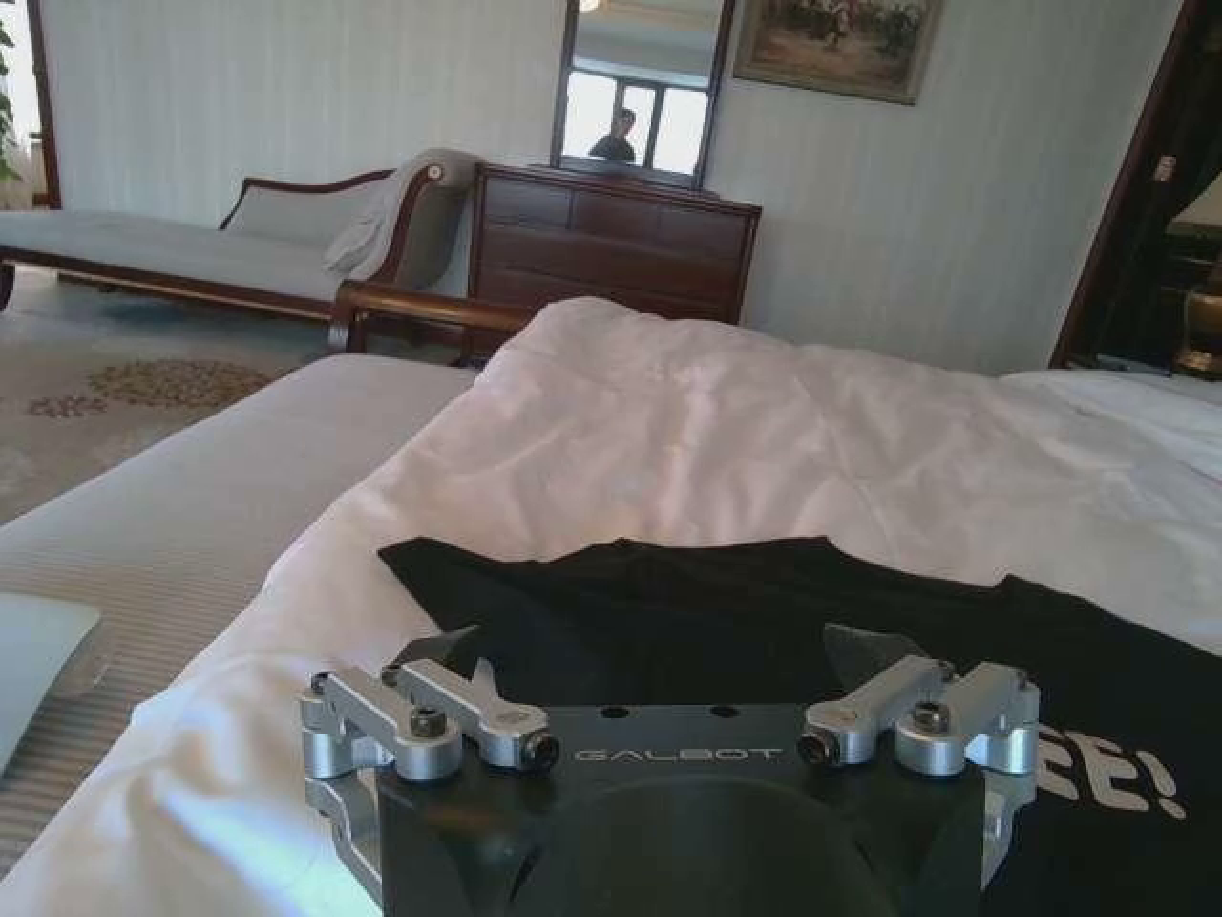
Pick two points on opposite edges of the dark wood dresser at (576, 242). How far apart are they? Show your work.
Real size ~ 114.4 cm
Edges: (474, 236), (750, 254)
Apparent size = sqrt((750 - 474)**2 + (254 - 236)**2) = 277 px
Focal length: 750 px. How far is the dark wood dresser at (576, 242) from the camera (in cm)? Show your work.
Depth = focal length * real size / apparent size = 750 * 114.4 / 277 = 309.7 cm
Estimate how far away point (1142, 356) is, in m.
3.32
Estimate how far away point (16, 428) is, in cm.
208.1
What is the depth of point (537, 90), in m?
3.34
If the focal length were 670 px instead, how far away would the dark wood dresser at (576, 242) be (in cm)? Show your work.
Depth = focal length * real size / apparent size = 670 * 114.4 / 277 = 276.7 cm
